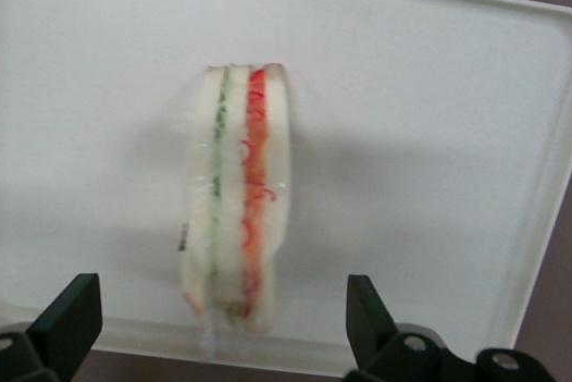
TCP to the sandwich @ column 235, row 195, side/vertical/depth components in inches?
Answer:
right: 0, up: 1, forward: 2
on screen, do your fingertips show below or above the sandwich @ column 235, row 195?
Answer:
below
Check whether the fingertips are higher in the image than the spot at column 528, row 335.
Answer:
yes
